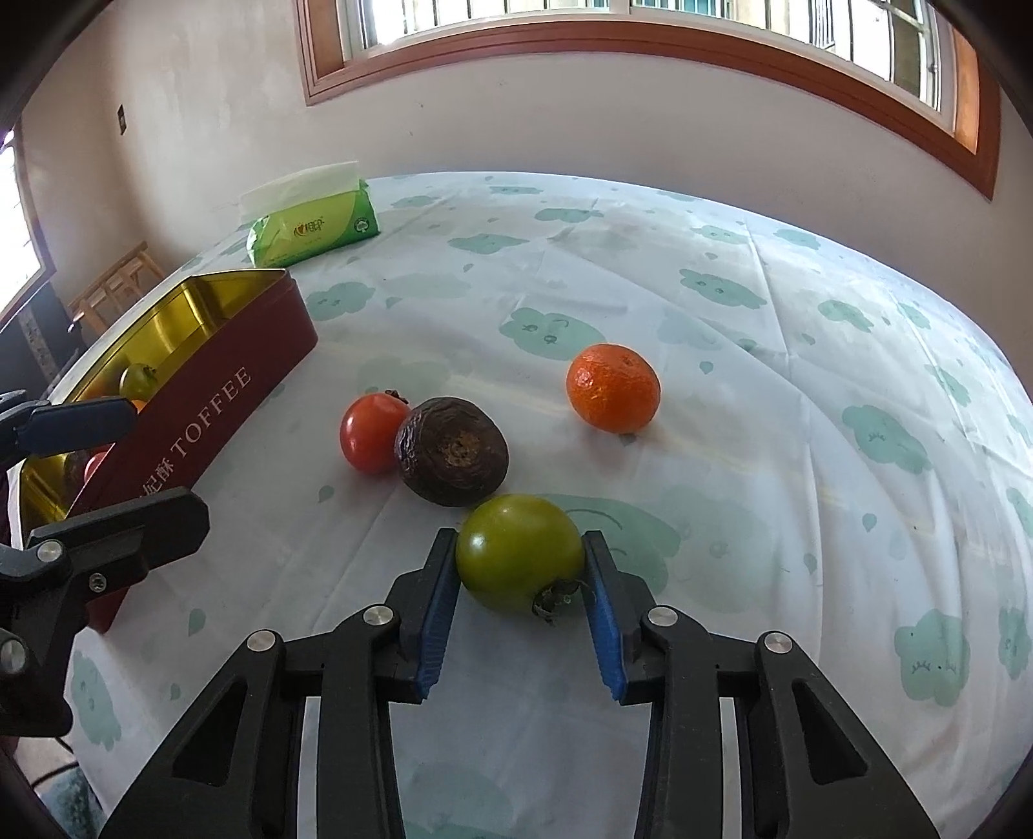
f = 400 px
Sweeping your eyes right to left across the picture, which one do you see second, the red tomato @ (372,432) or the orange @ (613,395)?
The red tomato
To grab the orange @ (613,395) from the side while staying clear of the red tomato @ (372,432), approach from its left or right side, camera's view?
Right
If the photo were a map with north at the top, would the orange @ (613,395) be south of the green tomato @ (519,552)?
No
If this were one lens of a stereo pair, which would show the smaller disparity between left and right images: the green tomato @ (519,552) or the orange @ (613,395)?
The orange
